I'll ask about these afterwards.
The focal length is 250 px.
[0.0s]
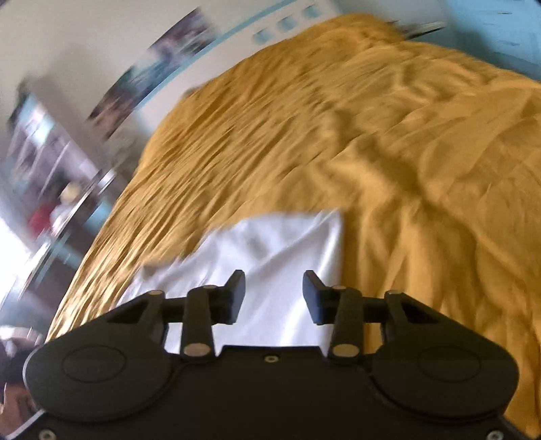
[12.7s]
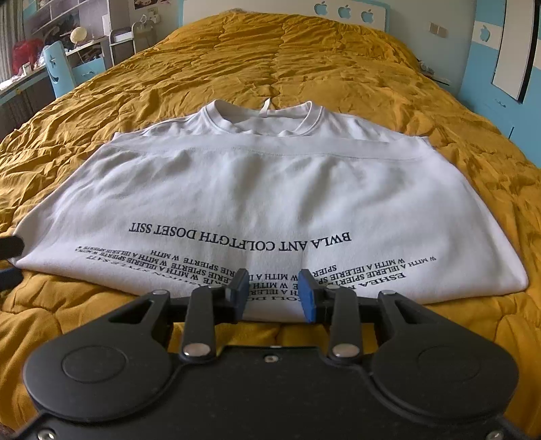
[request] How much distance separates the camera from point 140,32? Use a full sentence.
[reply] In camera coordinates, point 140,32 has a depth of 1131 millimetres.
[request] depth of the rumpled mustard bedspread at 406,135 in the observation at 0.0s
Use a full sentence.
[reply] The camera is separated from the rumpled mustard bedspread at 406,135 in the observation at 0.0s by 301 millimetres.
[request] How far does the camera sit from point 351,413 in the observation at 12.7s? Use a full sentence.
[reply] The camera depth at point 351,413 in the observation at 12.7s is 37 millimetres.
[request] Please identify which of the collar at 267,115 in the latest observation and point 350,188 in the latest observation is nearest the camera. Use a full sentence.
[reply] Between the collar at 267,115 in the latest observation and point 350,188 in the latest observation, the one that comes first in depth is point 350,188 in the latest observation.
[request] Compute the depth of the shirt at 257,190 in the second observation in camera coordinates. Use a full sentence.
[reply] The camera sees the shirt at 257,190 in the second observation at a depth of 223 millimetres.
